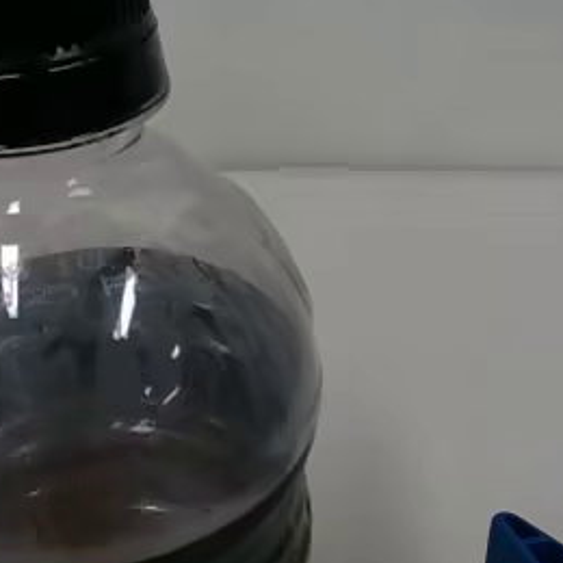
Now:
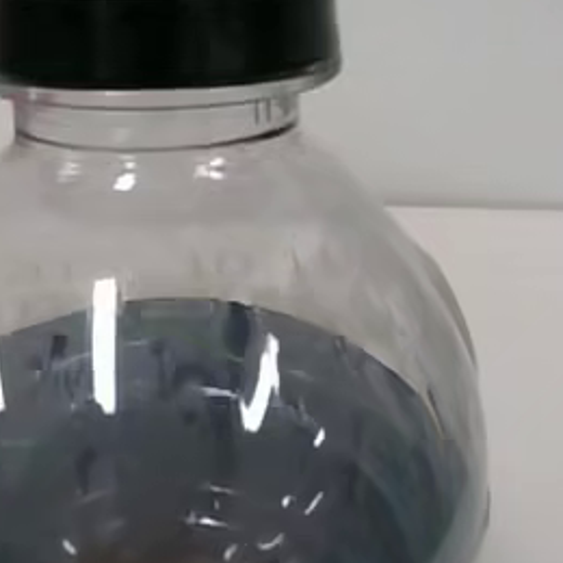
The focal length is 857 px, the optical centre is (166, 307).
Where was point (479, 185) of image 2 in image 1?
[414, 144]
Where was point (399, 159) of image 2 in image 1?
[339, 121]
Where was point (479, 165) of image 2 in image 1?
[413, 126]
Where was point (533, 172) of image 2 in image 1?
[463, 131]
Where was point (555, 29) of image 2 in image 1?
out of view
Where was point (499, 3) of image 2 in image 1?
out of view
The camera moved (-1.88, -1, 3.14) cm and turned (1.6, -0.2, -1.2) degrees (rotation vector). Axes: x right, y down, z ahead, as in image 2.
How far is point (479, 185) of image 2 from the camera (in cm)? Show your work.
Same point in image 1: (414, 144)
Lens distortion: small
Without the rotation = (414, 144) rotated by (-1.6, 0.2, 1.2) degrees = (419, 174)
Shift in x = 419 - 479 = -60 px
Pixels from centre = 419 - 166 = 253 px
Depth = (focal length × move right - pixels from centre × move ahead) / shift = (857 × (-1.88) - 253 × 3.14) / (-60) = (-1611.16 - 794.42) / (-60) = -2405.58 / (-60) = 40.1 cm
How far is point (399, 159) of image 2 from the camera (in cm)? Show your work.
Same point in image 1: (339, 121)
Lens distortion: small
Without the rotation = (339, 121) rotated by (-1.6, 0.2, 1.2) degrees = (345, 149)
Shift in x = 345 - 399 = -54 px
Pixels from centre = 345 - 166 = 179 px
Depth = (focal length × move right - pixels from centre × move ahead) / shift = (857 × (-1.88) - 179 × 3.14) / (-54) = (-1611.16 - 562.06) / (-54) = -2173.22 / (-54) = 40.2 cm
